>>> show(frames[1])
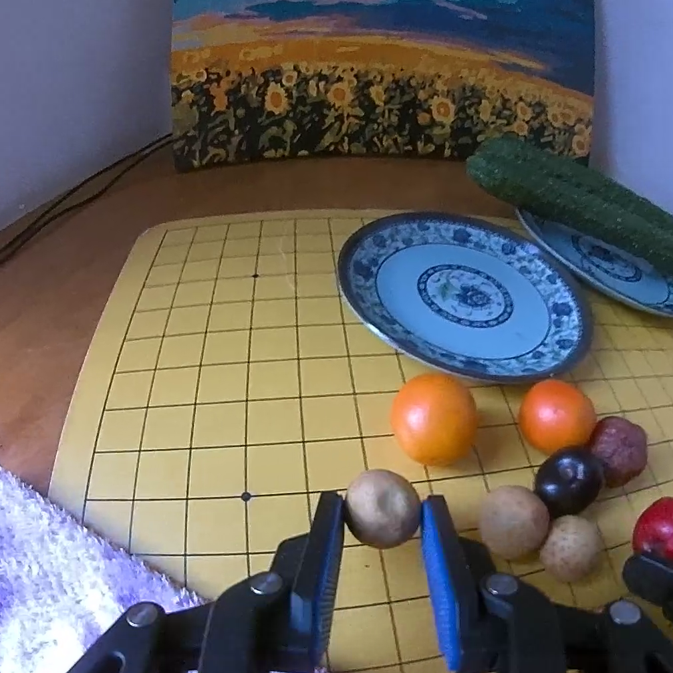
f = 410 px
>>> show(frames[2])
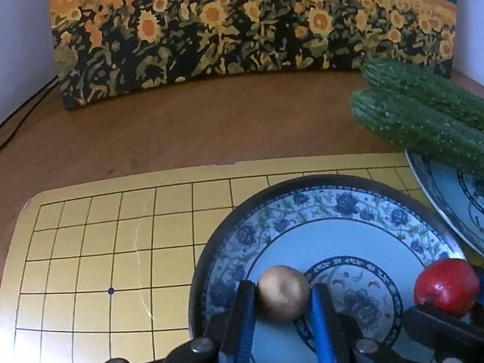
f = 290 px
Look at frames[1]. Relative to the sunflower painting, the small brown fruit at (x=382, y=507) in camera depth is closer.
